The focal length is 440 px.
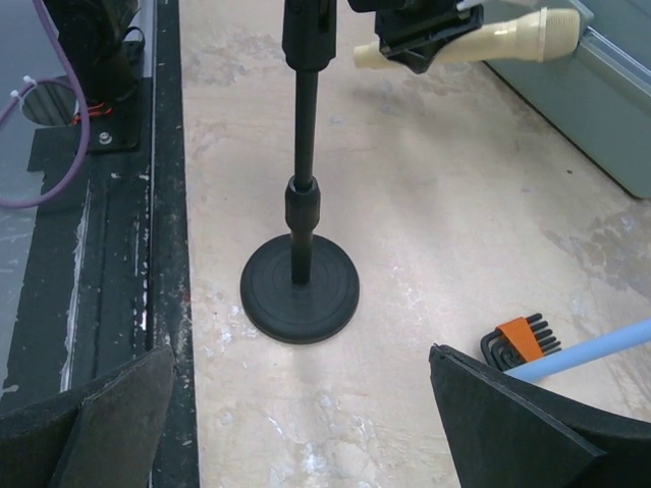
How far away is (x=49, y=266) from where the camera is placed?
40.1 cm

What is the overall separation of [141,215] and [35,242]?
10.1 centimetres

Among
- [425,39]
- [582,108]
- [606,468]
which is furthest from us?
[582,108]

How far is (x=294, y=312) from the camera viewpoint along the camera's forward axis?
387mm

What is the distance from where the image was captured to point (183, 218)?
45.1 centimetres

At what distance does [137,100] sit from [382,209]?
1.068 ft

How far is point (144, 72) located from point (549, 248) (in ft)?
1.74

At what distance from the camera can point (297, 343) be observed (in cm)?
38.3

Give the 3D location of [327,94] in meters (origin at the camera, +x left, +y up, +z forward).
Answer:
(-0.002, 0.191, 0.566)

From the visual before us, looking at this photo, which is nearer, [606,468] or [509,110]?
[606,468]

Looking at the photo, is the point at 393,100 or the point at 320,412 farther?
the point at 393,100

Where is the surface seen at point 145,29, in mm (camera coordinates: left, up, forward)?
(258, 308, 621)

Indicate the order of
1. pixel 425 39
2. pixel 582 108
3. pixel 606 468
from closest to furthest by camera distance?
pixel 606 468 < pixel 425 39 < pixel 582 108

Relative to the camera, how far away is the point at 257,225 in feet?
1.48

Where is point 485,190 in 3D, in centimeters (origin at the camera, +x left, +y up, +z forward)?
(-17.7, 6.0, 49.7)

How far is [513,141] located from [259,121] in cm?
30.9

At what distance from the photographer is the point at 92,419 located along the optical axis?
8.6 centimetres

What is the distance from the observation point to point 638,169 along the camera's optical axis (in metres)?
0.48

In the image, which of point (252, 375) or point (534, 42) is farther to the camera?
point (534, 42)

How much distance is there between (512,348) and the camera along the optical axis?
1.252 ft

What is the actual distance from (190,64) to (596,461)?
62.6cm

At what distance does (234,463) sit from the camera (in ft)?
1.09

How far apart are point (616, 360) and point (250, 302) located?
0.33 metres
